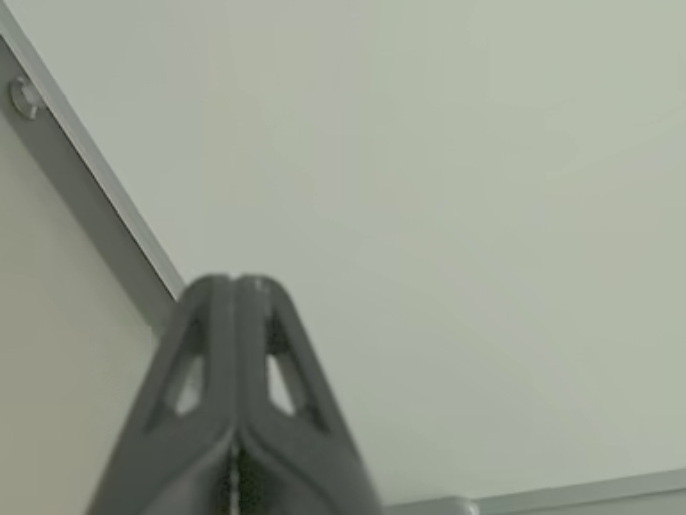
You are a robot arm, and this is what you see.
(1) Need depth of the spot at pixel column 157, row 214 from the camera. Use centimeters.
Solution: About 80.4 cm.
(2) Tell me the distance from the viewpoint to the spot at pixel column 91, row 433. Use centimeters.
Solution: About 70.5 cm.
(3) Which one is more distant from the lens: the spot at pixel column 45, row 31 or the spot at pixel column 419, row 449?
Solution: The spot at pixel column 419, row 449.
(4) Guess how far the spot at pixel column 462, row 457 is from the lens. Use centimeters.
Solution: About 91.0 cm.
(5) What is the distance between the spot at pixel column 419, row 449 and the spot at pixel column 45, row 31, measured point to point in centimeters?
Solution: About 54.6 cm.
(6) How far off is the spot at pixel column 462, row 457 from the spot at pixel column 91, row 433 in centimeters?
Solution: About 38.8 cm.
